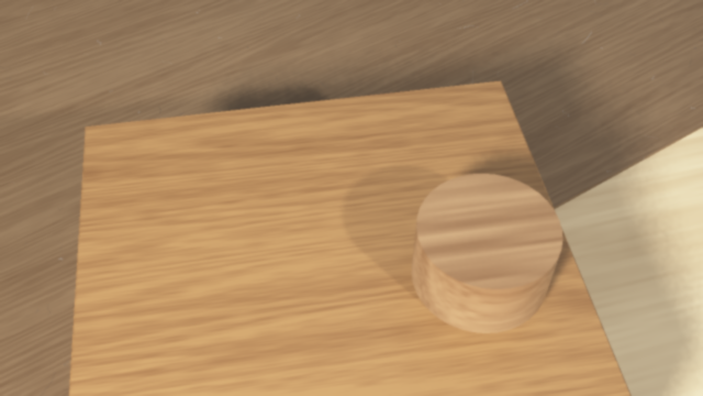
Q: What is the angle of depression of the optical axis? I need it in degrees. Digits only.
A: 50
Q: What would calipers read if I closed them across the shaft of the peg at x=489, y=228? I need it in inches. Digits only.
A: 1.5
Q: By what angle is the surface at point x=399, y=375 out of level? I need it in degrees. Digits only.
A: 0
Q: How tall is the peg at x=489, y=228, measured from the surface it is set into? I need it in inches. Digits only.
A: 0.8
